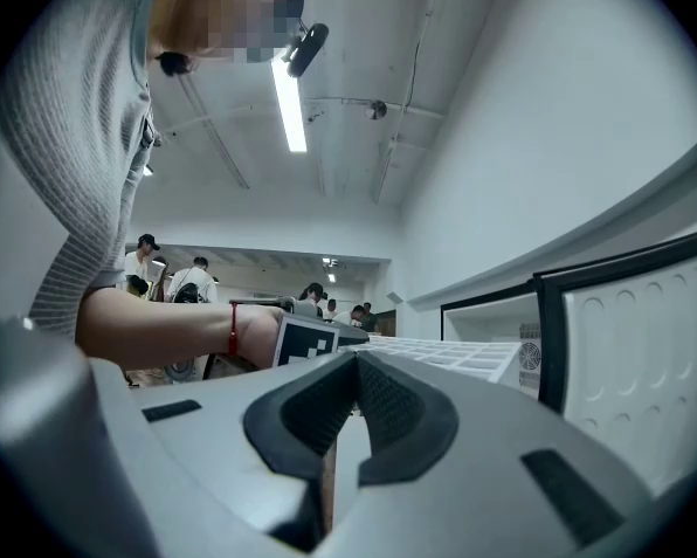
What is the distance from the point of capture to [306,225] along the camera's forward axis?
103.40 inches

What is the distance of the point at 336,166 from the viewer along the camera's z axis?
7.369 feet

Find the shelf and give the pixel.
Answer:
(444, 352)

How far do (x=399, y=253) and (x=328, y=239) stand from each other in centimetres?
109.1

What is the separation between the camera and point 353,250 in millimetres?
2574

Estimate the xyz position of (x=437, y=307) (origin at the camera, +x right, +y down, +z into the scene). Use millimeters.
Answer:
(930, 300, 1724)

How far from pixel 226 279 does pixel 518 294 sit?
18.980 ft

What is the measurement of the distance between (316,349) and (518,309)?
50.8cm

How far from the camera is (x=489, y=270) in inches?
35.81

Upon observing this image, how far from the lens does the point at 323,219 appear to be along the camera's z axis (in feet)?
8.709

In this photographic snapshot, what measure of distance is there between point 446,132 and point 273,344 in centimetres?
206.5

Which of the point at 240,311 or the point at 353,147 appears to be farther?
the point at 353,147

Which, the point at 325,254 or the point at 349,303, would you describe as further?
the point at 349,303

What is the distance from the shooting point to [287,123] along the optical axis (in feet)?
4.291

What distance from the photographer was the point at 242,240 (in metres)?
2.559

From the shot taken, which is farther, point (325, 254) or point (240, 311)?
point (325, 254)

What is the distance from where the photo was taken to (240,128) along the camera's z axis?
5.256 feet

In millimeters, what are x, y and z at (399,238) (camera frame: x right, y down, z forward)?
(785, -630, 2626)

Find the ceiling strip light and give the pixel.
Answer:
[289,101]
